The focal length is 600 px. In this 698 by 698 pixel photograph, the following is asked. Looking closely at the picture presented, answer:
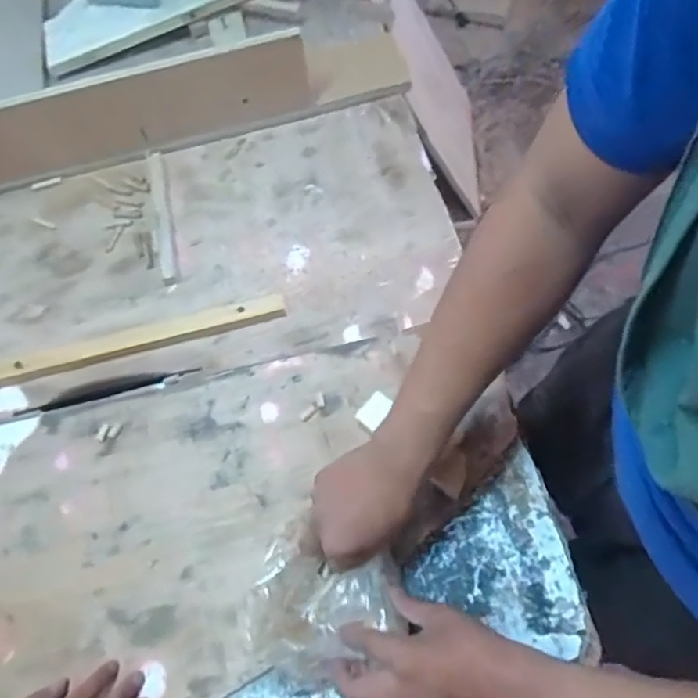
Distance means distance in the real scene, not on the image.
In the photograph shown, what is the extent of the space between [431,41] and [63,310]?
1215 mm

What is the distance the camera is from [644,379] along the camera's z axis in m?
0.330

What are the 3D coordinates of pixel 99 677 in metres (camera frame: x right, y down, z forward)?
(-0.222, 0.292, 0.534)

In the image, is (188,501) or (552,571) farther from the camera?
(188,501)

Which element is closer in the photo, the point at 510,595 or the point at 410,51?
the point at 510,595

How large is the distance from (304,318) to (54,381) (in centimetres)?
29.5

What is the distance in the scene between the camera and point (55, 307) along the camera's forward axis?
73.7cm

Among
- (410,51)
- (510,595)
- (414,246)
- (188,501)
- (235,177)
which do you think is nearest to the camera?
(510,595)

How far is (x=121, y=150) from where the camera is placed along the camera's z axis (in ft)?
2.711

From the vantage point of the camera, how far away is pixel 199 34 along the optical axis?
0.919 m

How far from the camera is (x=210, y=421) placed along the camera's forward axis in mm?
656

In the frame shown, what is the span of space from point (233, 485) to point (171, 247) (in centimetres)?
32.3

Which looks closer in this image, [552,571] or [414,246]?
[552,571]

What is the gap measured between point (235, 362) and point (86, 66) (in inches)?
21.77

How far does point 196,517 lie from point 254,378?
16.2cm

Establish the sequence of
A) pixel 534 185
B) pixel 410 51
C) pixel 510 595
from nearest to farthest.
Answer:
pixel 534 185
pixel 510 595
pixel 410 51

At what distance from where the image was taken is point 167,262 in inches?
29.59

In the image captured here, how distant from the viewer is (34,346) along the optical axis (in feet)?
2.363

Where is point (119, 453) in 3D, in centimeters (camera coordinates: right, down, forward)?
(-24.9, 11.3, 64.7)

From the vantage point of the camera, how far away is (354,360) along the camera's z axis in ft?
2.210

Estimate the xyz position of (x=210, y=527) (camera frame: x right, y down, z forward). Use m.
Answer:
(-0.140, 0.181, 0.606)

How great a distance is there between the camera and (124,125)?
2.608 feet

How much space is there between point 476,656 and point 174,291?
1.710ft
